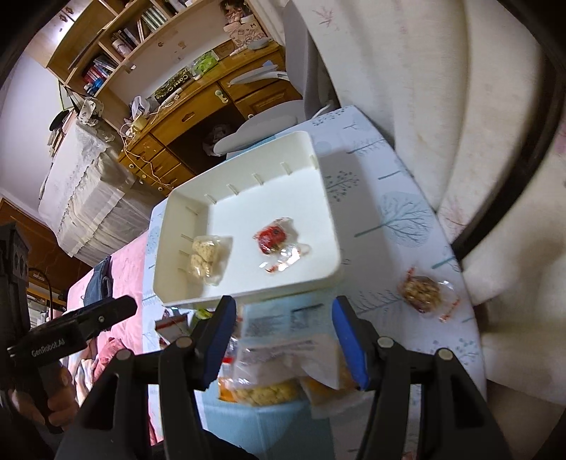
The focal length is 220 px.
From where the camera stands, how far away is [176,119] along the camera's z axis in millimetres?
934

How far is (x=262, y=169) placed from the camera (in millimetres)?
391

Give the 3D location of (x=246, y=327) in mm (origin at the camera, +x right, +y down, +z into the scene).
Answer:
(-51, 114, 279)

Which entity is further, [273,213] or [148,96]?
[148,96]

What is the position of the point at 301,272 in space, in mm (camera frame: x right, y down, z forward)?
(26, 43, 323)

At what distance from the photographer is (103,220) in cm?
128.8

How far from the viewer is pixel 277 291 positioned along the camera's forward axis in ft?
0.86

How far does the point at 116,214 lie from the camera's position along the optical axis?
4.241 ft

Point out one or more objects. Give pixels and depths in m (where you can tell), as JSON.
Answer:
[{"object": "red-wrapped snack", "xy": [272, 239], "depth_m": 0.333}, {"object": "white tray", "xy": [318, 197]}]

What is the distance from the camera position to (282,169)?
39.6 centimetres

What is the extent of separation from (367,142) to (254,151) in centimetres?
21.8

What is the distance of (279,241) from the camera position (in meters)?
0.34

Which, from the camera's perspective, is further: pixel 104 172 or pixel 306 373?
pixel 104 172

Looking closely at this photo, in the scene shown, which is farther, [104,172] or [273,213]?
[104,172]

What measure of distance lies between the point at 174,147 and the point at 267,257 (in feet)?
3.97

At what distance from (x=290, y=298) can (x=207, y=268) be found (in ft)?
0.58

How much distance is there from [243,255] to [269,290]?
0.15 meters

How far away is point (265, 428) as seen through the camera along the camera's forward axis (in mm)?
247
